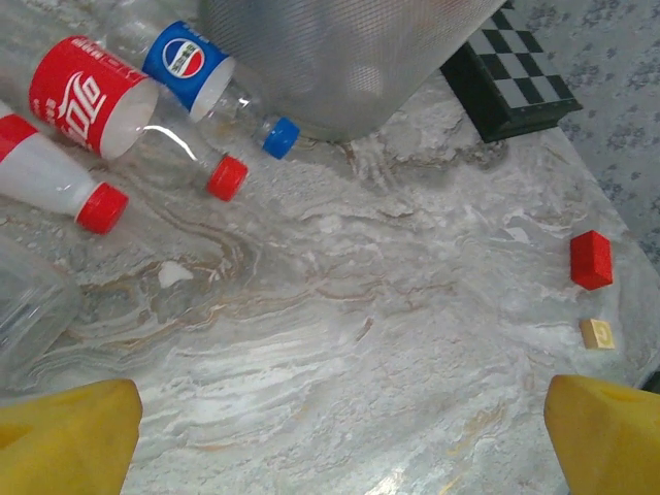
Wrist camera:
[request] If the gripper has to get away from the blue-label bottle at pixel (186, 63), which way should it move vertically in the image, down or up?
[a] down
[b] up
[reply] a
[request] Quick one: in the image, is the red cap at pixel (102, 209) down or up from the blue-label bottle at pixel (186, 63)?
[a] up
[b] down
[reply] b
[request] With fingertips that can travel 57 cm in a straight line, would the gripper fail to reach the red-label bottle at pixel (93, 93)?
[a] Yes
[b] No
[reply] b
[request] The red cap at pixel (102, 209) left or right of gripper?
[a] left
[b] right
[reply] a
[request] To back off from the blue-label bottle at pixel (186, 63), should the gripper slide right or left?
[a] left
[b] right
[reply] b
